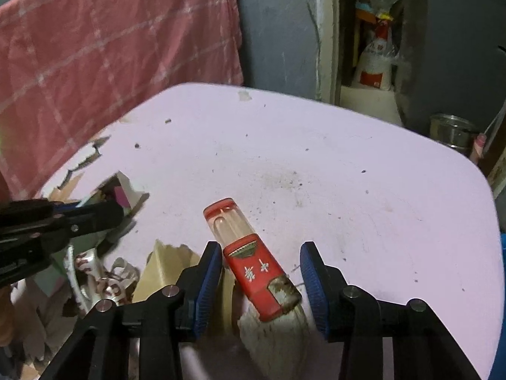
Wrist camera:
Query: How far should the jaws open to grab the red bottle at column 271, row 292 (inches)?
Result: 0.8 in
